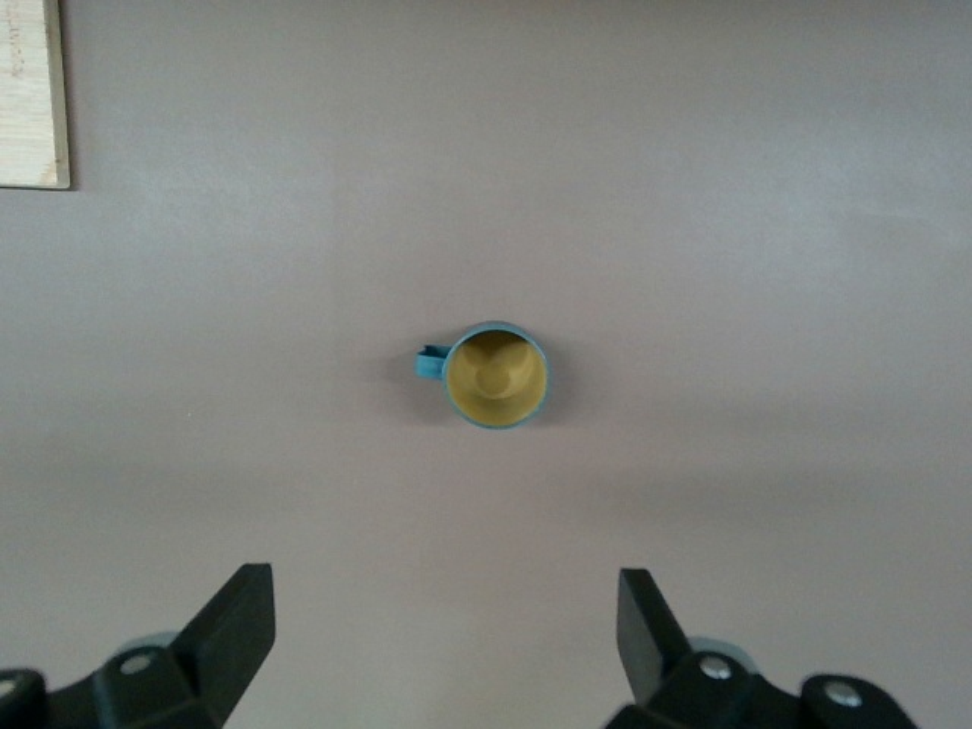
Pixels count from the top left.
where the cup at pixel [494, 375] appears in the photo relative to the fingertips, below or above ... above
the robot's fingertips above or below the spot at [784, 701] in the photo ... above
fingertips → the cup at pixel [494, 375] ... 385 millimeters
